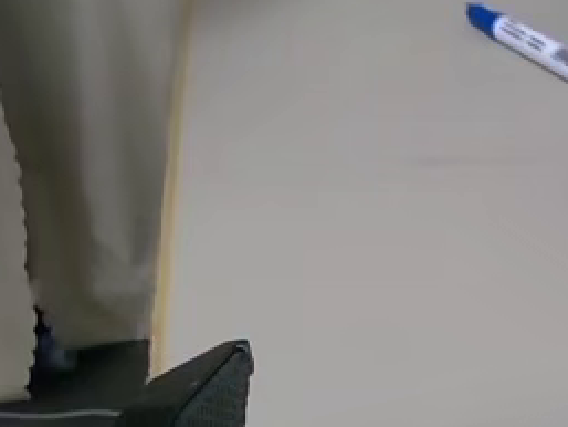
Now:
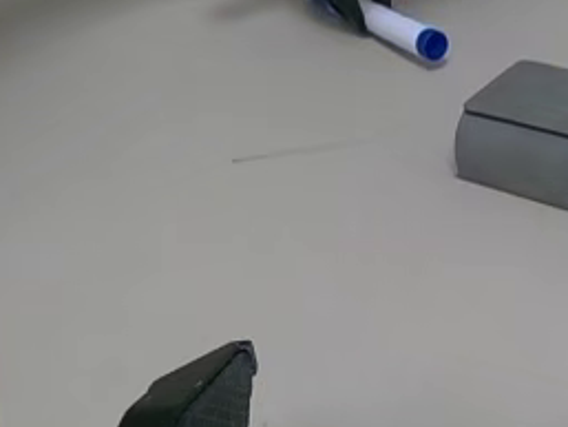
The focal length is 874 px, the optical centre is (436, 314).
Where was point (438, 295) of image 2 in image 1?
out of view
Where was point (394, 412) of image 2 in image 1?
[508, 422]
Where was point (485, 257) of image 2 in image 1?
out of view
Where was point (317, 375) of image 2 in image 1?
[446, 374]
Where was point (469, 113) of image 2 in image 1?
out of view
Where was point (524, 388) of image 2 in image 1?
out of view
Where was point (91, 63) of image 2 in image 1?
[302, 52]
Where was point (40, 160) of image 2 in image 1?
[243, 136]
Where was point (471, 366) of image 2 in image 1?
out of view
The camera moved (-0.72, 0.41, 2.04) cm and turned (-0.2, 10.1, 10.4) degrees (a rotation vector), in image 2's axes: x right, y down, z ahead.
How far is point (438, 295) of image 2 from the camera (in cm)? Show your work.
Match in image 1: out of view, so can't triangulate
Depth by eye ≈ 27.7 cm
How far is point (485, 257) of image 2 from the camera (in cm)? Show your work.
Match in image 1: out of view, so can't triangulate
Depth by eye ≈ 29.0 cm
